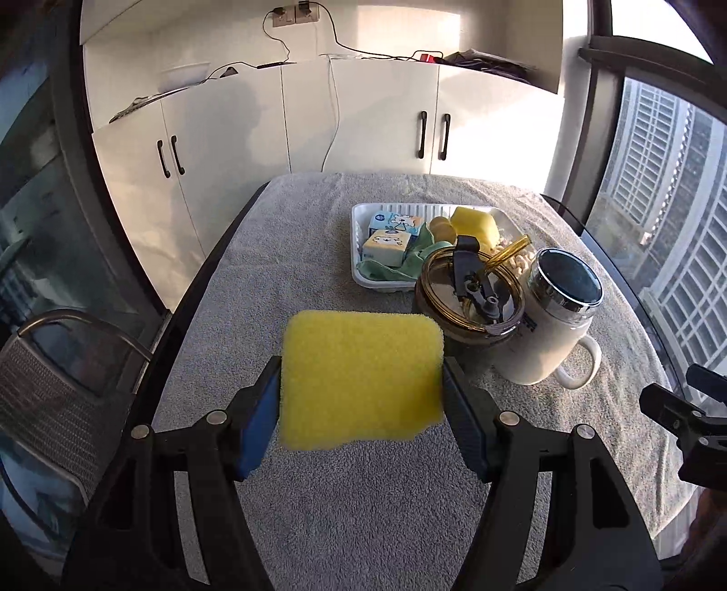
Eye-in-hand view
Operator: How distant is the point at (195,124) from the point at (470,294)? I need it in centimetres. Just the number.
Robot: 80.9
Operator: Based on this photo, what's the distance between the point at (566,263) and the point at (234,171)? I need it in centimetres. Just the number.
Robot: 80.1
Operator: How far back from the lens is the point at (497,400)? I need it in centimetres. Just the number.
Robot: 23.2
